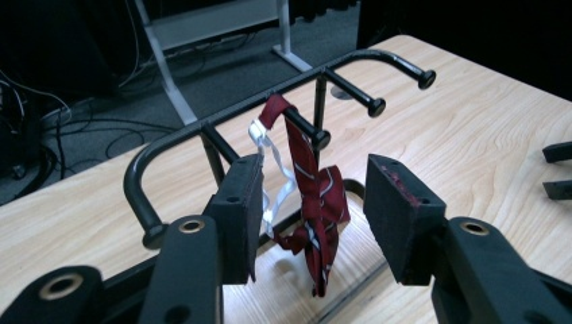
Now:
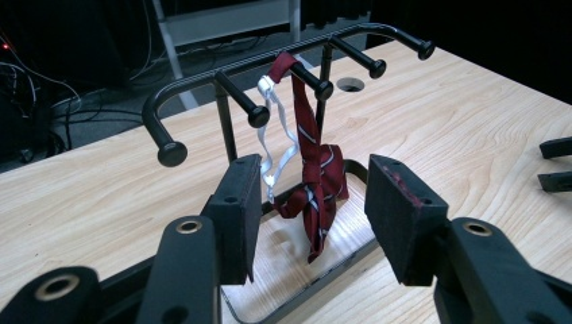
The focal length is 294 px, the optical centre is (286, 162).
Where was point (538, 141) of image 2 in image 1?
[541, 143]
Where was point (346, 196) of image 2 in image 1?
[347, 218]
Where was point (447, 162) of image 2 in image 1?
[449, 173]
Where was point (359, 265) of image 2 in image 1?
[365, 293]
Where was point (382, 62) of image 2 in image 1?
[382, 101]
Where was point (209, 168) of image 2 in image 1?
[204, 193]
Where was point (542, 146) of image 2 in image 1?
[545, 150]
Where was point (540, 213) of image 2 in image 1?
[547, 224]
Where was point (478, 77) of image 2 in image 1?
[475, 76]
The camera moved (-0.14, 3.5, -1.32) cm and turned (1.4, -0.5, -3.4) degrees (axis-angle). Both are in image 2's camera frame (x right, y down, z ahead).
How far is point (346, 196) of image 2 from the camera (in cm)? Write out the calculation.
In image 1: (347, 218)
Lens distortion: small
With the camera's turn undone = (347, 218) rotated by (-1.4, 0.5, 3.4) degrees = (346, 229)
Disparity in y = 229 - 196 = 33 px
Pixels from centre = 229 - 162 = 67 px
Depth = (focal length * move down - pixels from centre * move ahead) / disparity = (294 * 3.5 - 67 * (-1.32)) / 33 = (1029 - (-88.44)) / 33 = 1117.44 / 33 = 33.9 cm
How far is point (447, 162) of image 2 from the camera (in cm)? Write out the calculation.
In image 1: (449, 173)
Lens distortion: small
With the camera's turn undone = (449, 173) rotated by (-1.4, 0.5, 3.4) degrees = (451, 190)
Disparity in y = 190 - 162 = 28 px
Pixels from centre = 190 - 162 = 28 px
Depth = (focal length * move down - pixels from centre * move ahead) / disparity = (294 * 3.5 - 28 * (-1.32)) / 28 = (1029 - (-36.96)) / 28 = 1065.96 / 28 = 38.1 cm
